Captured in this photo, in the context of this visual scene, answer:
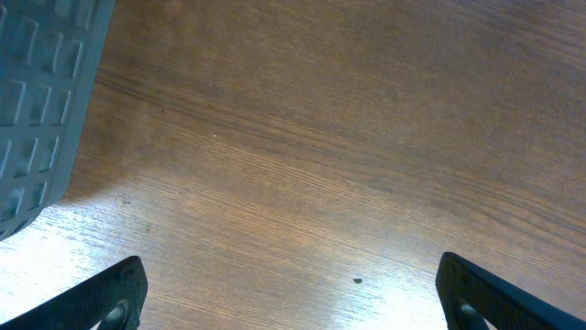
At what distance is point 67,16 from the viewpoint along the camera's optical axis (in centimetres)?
19.8

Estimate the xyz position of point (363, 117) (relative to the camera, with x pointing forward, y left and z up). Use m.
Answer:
(0.279, -0.065, 0.045)

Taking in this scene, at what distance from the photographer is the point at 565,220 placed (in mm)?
295

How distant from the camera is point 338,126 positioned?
279 millimetres

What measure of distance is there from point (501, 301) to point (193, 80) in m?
0.270

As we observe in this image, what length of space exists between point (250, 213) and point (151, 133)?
118 millimetres

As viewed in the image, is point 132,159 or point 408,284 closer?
point 132,159

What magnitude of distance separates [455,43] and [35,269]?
454 millimetres

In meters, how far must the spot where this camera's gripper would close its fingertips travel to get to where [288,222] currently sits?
0.192

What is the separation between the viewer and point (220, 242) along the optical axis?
0.287 meters

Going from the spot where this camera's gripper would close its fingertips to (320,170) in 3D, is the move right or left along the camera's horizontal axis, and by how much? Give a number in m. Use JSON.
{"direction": "right", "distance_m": 0.027}

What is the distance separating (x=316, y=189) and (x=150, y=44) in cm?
20.1

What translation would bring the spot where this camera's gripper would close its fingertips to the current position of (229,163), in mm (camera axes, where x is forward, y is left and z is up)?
(184, 59, 36)

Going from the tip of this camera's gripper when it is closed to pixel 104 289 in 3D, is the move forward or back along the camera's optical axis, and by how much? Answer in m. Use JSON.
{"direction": "back", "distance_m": 0.020}

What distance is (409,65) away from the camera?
276 millimetres

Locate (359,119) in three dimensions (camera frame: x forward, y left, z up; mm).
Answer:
(279, -61, 43)

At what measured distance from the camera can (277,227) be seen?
28.7cm

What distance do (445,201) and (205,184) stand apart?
23.2 centimetres

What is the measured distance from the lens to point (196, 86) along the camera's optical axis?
27.2cm

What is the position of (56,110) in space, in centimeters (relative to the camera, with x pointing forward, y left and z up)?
(21.8, 17.6, 4.1)

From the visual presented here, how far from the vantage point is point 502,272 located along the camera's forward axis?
29.8cm

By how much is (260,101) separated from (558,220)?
0.318 metres

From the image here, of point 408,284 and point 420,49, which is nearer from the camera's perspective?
point 420,49

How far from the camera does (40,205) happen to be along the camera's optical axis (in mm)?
238
